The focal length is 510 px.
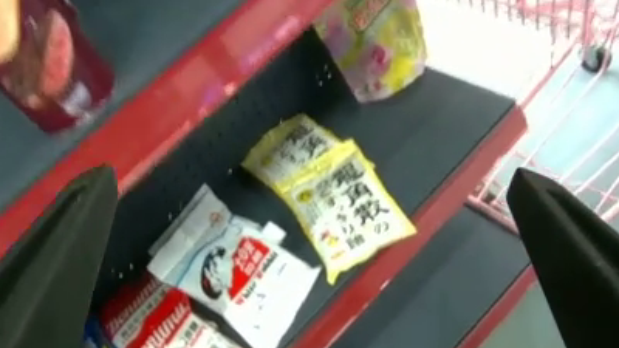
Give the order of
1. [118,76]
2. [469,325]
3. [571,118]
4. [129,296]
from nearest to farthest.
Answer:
[118,76]
[129,296]
[469,325]
[571,118]

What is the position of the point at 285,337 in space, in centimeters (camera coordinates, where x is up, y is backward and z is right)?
(-21.1, -64.4, -3.1)

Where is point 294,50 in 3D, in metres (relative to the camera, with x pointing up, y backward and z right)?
(0.193, -0.818, -0.024)

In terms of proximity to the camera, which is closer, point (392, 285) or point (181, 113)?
point (181, 113)

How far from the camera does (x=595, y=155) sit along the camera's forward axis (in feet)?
4.156

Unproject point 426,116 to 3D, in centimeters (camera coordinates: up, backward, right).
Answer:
(8.6, -80.2, 17.7)

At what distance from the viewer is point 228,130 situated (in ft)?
2.628

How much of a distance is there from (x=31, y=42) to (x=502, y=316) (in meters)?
0.970

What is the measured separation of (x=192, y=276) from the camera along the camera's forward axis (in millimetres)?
691

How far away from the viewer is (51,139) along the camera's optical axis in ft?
1.097

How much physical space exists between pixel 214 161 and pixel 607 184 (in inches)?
36.41

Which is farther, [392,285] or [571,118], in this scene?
[571,118]

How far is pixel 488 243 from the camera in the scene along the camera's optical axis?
106.3cm

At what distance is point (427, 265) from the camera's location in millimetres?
1070

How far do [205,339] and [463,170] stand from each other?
0.422 metres

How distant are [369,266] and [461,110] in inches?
11.28

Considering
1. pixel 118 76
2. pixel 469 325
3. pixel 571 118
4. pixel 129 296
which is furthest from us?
pixel 571 118

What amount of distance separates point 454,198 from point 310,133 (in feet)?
0.789

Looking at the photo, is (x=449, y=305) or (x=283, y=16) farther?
(x=449, y=305)

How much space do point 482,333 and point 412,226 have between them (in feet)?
1.470

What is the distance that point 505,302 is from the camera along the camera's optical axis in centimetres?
100.6

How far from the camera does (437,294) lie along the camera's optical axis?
102.8 centimetres

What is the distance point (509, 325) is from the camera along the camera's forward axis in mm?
1066
